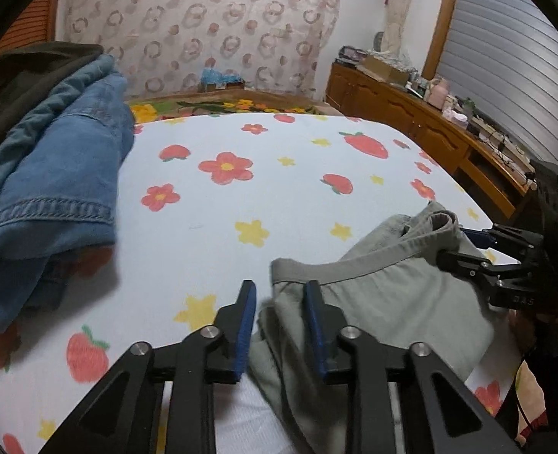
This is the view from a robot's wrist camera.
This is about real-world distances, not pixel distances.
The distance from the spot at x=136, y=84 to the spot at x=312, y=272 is 2047 mm.
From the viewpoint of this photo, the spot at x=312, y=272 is 133 mm away.
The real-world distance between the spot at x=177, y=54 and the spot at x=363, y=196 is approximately 1911 mm.
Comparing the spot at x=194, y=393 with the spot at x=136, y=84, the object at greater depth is the spot at x=136, y=84.
